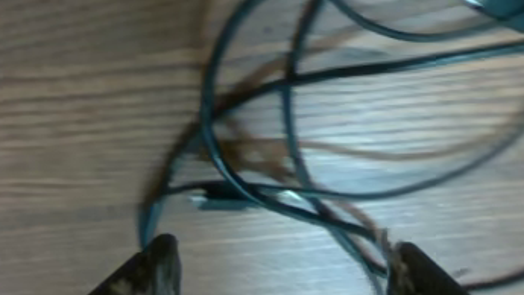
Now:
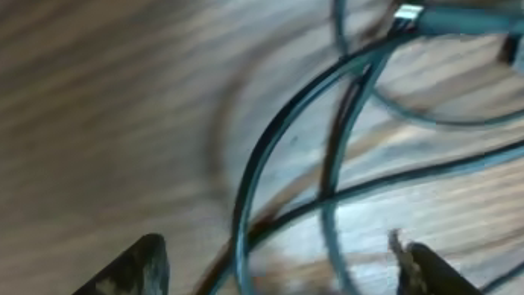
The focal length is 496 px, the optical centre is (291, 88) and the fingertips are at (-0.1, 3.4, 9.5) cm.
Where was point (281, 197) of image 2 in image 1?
[251, 77]
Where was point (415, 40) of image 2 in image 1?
out of view
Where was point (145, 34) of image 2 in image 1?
out of view
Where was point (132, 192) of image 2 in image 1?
[130, 51]
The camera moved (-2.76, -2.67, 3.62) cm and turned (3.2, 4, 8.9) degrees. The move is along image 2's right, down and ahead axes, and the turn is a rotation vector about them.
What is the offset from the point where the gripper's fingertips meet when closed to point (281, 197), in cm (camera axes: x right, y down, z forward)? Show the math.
In image 1: (251, 77)
Lens distortion: small
With the camera's turn undone = (251, 77) rotated by (-3.2, -4, -8.9) degrees = (217, 114)
Disparity in y = 114 - 197 = -83 px
Pixels from centre = 114 - 88 = 26 px
Depth = (focal length * move down - pixels from centre * move ahead) / disparity = (496 * (-2.67) - 26 * 3.62) / (-83) = (-1324.32 - 94.12) / (-83) = -1418.44 / (-83) = 17.1 cm
Right of the camera = (x - centre x) * depth / focal length = (281 - 291) * 17.1 / 496 = -0.3 cm
Down from the camera = (y - centre y) * depth / focal length = (197 - 88) * 17.1 / 496 = 3.8 cm
Offset = (right, down, depth) - fingertips = (-0.3, 3.8, 17.1) - (-0.1, 3.4, 9.5) = (-0.2, 0.4, 7.6) cm
Is that point where the fingertips would close? no
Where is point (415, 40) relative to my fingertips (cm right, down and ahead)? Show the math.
In image 1: out of view, so can't triangulate
Depth ≈ 15.7 cm
Right of the camera = (x - centre x) * depth / focal length = (415 - 291) * 15.7 / 496 = 3.9 cm
Down from the camera = (y - centre y) * depth / focal length = (40 - 88) * 15.7 / 496 = -1.5 cm
Offset = (right, down, depth) - fingertips = (3.9, -1.5, 15.7) - (-0.1, 3.4, 9.5) = (4.0, -4.9, 6.2) cm
Is that point where the fingertips would close? no
